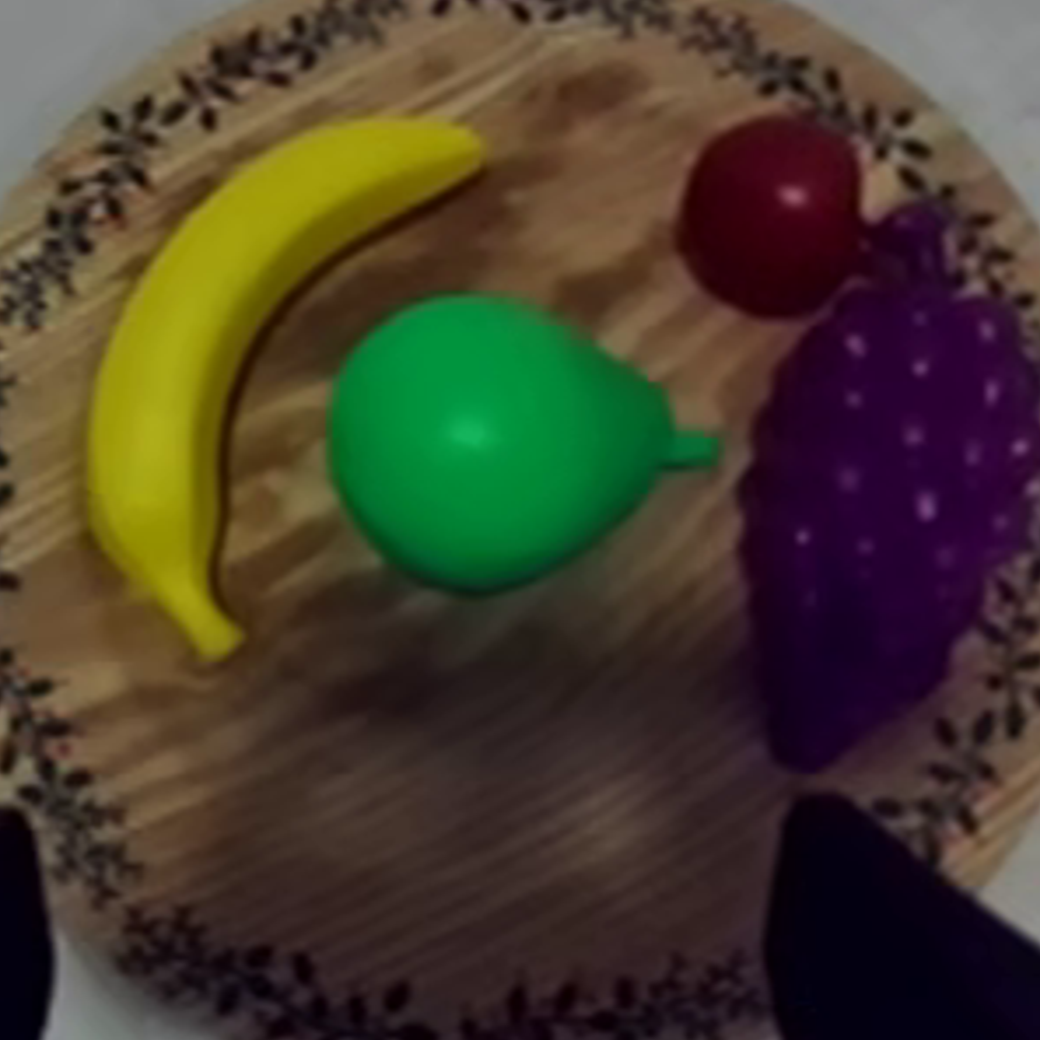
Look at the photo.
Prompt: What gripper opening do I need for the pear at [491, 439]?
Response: 0.065 m

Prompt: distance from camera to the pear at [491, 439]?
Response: 0.277 m

